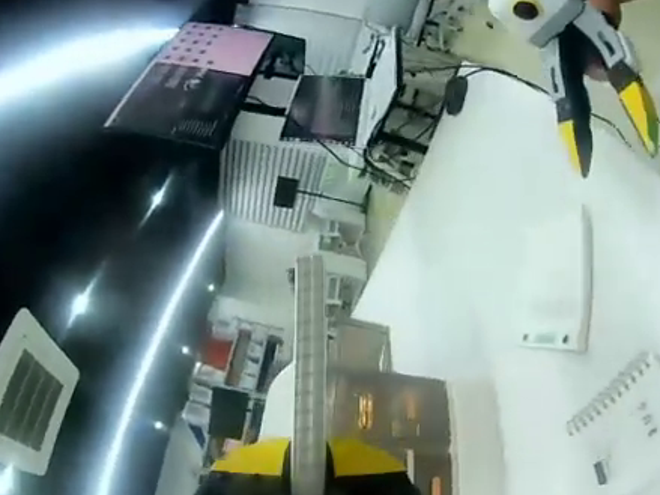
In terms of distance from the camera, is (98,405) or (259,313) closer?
(98,405)

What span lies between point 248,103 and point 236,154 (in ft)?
13.98

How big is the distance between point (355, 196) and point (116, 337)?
3.93m

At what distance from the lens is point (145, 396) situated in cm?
347.8

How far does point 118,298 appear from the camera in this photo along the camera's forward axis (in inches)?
107.54

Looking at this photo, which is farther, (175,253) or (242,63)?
(175,253)

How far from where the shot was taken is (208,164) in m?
4.53

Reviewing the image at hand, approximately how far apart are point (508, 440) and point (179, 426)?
5574 mm

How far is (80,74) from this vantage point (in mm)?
1525

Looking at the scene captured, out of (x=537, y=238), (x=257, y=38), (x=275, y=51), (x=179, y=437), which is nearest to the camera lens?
(x=537, y=238)

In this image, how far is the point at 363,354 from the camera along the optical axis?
311 mm

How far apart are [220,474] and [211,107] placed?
855mm

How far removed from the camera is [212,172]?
478.1cm

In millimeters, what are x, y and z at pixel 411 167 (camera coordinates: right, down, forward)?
(702, -697, 2635)

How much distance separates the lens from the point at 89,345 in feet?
7.32

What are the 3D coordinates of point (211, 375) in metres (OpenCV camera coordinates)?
(-2.032, 2.161, 4.855)

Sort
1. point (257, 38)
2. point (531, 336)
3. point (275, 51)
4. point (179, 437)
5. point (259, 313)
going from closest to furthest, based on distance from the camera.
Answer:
point (531, 336), point (257, 38), point (275, 51), point (179, 437), point (259, 313)

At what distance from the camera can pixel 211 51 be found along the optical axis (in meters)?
0.83

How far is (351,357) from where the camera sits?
0.31 meters

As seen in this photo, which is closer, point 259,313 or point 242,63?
point 242,63

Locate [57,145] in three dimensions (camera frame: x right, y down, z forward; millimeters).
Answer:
(-1897, -822, 1561)

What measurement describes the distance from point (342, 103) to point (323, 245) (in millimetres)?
3706

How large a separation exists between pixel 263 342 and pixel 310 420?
590.5 cm
